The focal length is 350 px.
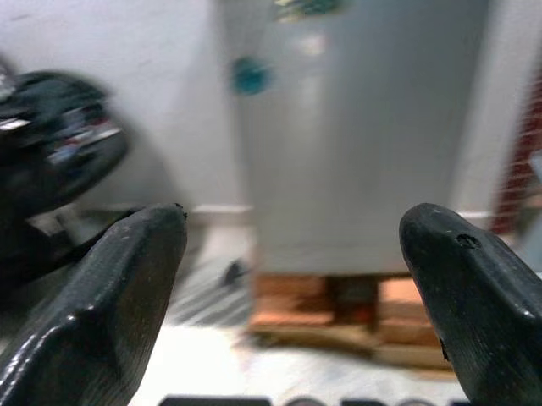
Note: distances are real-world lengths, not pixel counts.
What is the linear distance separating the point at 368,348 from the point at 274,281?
292 millimetres

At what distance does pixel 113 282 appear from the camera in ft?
0.201

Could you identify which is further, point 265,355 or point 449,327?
point 265,355

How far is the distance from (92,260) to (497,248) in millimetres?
82

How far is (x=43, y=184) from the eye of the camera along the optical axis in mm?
845

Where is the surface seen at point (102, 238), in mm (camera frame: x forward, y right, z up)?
(75, -37, -7)

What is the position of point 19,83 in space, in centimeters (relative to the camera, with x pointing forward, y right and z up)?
(97.4, -72.1, 34.7)

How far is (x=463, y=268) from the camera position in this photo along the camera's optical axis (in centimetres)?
7.2

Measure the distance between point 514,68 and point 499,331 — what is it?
1.106 meters

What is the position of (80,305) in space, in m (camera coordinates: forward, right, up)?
(0.057, -0.032, -0.017)

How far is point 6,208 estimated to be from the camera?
810mm

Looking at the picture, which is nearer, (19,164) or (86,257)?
(86,257)

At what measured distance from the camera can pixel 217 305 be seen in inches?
41.84

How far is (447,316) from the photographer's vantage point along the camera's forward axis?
0.079 m

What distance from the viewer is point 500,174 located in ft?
3.496

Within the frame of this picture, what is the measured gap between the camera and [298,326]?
89.6 cm

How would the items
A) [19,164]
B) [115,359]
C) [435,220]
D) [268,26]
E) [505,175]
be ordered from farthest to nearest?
[505,175], [19,164], [268,26], [435,220], [115,359]

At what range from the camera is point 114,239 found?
2.86 inches

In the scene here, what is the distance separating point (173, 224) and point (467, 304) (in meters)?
0.071

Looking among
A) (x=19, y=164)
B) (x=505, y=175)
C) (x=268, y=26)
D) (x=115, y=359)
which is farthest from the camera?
(x=505, y=175)

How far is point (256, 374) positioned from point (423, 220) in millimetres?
894

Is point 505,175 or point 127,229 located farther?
point 505,175
